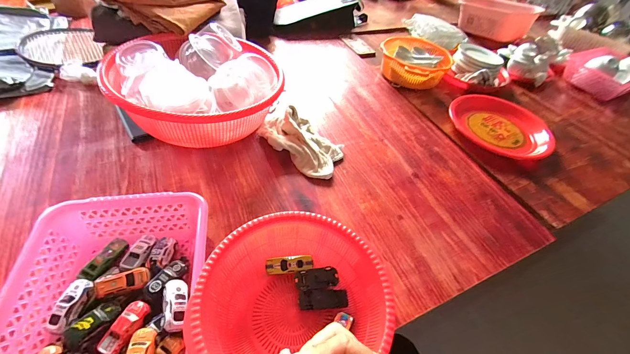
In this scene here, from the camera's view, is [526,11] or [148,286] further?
[526,11]

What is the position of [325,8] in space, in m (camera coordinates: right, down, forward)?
(0.039, -0.631, 1.091)

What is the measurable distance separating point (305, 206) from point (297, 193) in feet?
0.112

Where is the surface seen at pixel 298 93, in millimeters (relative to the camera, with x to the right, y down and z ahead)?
(-45, -234, 818)

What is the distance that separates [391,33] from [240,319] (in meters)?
1.116

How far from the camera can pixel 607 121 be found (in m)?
0.865

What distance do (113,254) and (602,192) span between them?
0.982 m

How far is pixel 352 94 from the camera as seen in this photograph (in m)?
0.817

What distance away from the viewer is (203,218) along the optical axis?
0.425m

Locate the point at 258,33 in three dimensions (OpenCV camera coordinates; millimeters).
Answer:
(-183, -468, 947)

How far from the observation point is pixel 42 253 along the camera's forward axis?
0.380 meters

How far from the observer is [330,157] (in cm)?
62.4

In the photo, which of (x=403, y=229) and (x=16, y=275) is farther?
(x=403, y=229)

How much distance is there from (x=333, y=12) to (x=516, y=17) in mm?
696

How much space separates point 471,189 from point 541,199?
144 millimetres

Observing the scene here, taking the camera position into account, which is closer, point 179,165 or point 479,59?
point 179,165

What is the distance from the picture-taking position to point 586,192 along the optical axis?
68.2 cm

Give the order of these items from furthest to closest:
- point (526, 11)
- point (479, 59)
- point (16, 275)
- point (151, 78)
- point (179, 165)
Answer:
1. point (526, 11)
2. point (479, 59)
3. point (179, 165)
4. point (151, 78)
5. point (16, 275)

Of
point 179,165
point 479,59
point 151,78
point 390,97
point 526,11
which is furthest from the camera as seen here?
point 526,11

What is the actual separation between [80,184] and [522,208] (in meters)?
0.857

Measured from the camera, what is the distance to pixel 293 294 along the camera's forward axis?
0.436 meters

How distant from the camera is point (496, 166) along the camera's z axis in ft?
2.227

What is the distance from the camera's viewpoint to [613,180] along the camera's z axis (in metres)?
0.665
